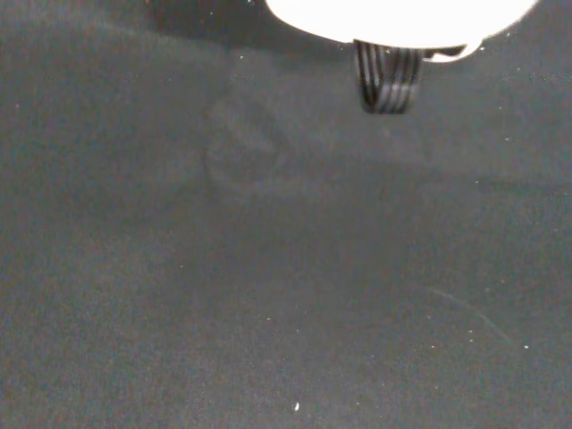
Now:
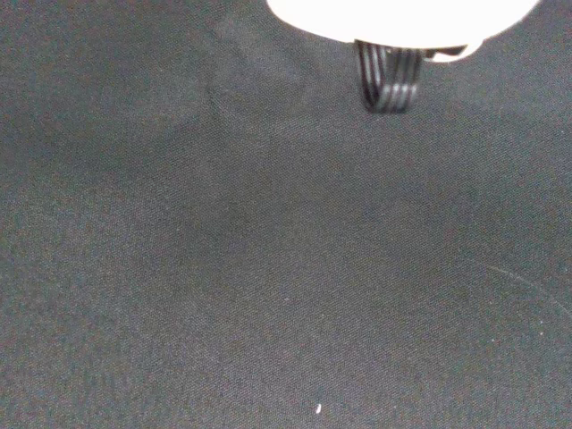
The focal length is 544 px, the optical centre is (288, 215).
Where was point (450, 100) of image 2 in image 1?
[389, 161]
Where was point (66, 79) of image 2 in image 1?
[94, 154]
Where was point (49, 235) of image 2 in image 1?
[81, 275]
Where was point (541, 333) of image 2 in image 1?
[470, 340]
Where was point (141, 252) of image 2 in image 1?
[153, 286]
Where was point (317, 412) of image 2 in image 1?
[296, 410]
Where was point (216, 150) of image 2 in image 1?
[210, 204]
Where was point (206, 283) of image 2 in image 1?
[205, 309]
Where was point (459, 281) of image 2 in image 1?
[404, 300]
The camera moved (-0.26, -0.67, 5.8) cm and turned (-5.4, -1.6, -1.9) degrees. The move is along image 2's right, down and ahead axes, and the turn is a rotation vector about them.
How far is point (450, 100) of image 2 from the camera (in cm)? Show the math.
Match in image 1: (389, 161)
Lens distortion: small
Corrected for the turn = (389, 161) rotated by (5.4, 1.6, 1.9) degrees = (409, 112)
Shift in x = 409 − 450 = -41 px
Pixels from centre = 409 − 288 = 121 px
Depth = (focal length × move right − pixels from centre × move ahead) / shift = (544 × (-0.26) − 121 × 5.8) / (-41) = (-141.44 − 701.8) / (-41) = -843.24 / (-41) = 20.6 cm
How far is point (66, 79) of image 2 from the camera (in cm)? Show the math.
Match in image 1: (94, 154)
Lens distortion: small
Corrected for the turn = (94, 154) rotated by (5.4, 1.6, 1.9) degrees = (111, 96)
Shift in x = 111 − 66 = 45 px
Pixels from centre = 111 − 288 = -177 px
Depth = (focal length × move right − pixels from centre × move ahead) / shift = (544 × (-0.26) − (-177) × 5.8) / 45 = (-141.44 − (-1026.6)) / 45 = 885.16 / 45 = 19.7 cm
